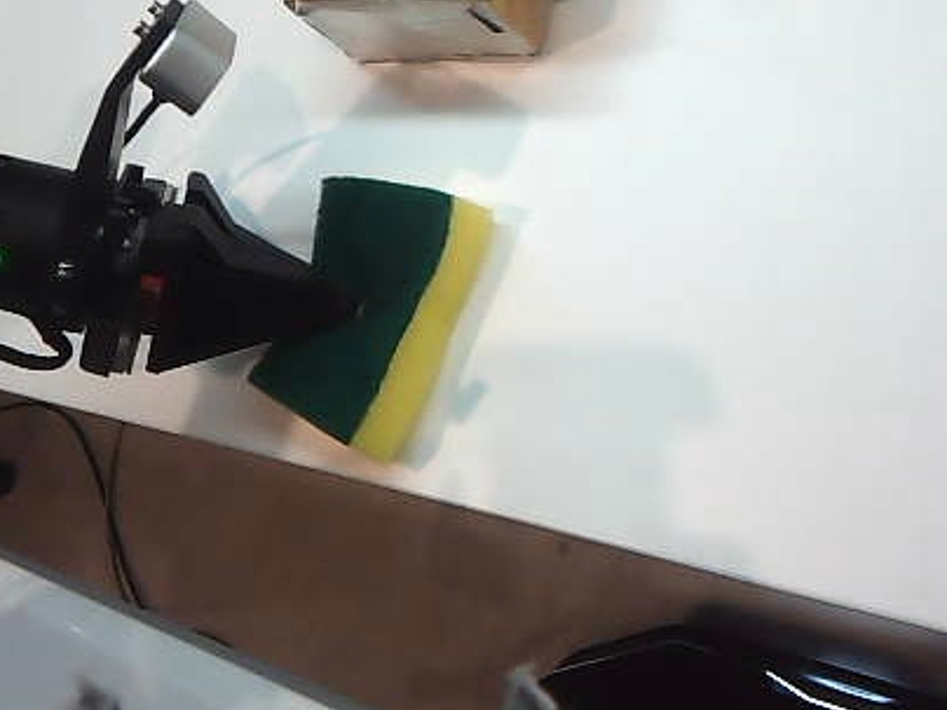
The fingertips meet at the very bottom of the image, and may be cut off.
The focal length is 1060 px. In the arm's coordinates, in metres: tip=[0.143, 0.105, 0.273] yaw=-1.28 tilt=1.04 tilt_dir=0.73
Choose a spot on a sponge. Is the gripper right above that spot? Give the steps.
Sponge: pixel (385, 317)
Going straight down, the gripper lands at: (941, 685)
Offset right in the picture ≈ -0.171 m
Offset up in the picture ≈ 0.125 m
Picture right, in the arm's axes = (cos(yaw), sin(yaw)) = (cos(-1.28), sin(-1.28)) = (0.287, -0.958)
Picture up, in the arm's axes = (-sin(yaw), cos(yaw)) = (0.958, 0.287)
Move = offset right · picture right + offset up · picture up = -0.171 · (0.287, -0.958) + 0.125 · (0.958, 0.287) = (0.071, 0.200) m
New position = tip + move = (0.143, 0.105) + (0.071, 0.200) = (0.214, 0.305) m
Distance to move = √(0.071² + 0.200²) = 0.212 m
Lined up (within 0.02 m)? 0.212 ≥ 0.02, so no
